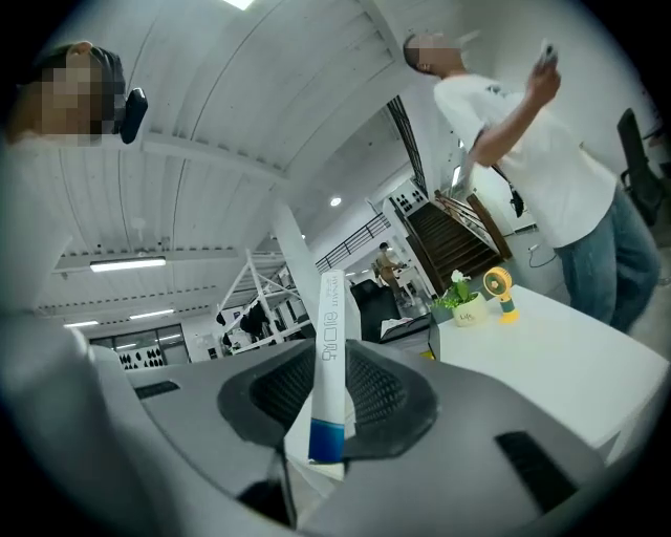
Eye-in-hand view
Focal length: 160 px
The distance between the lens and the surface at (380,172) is six hundred twenty-nine centimetres.
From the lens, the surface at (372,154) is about five hundred fifty-two centimetres away.
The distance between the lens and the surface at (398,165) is six hundred centimetres.
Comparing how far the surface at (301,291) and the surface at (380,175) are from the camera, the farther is the surface at (380,175).
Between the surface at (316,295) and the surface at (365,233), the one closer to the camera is the surface at (316,295).
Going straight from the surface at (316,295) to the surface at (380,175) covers six hundred seventy-nine centimetres.
